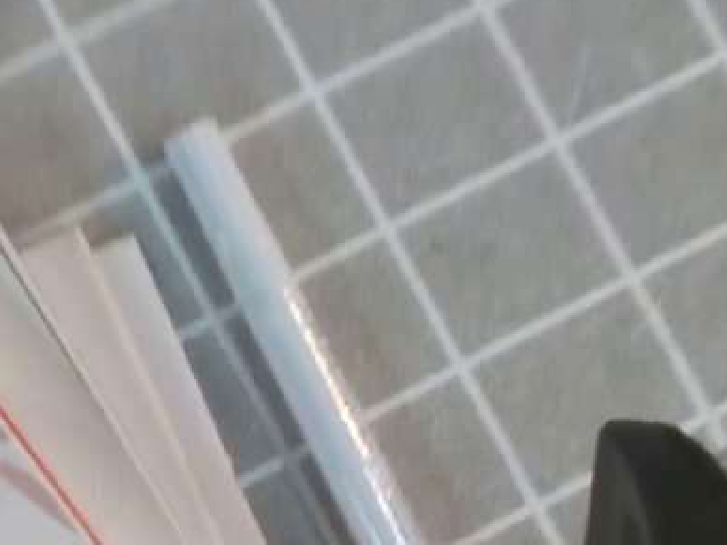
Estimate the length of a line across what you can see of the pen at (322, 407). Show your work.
Physical span ≈ 1.4 cm
Edge pixels: (297, 420), (349, 394)
Span in pixels = √((349 − 297)² + (420 − 394)²) = 58 px
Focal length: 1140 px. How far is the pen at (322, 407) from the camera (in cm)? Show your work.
Depth = focal length × physical span / span in pixels = 1140 × 1.4 / 58 = 27.5 cm
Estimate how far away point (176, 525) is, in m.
0.256
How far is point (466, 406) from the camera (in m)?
0.277
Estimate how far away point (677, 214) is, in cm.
28.1
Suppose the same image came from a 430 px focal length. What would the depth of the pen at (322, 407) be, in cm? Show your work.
Depth = focal length × physical span / span in pixels = 430 × 1.4 / 58 = 10.4 cm
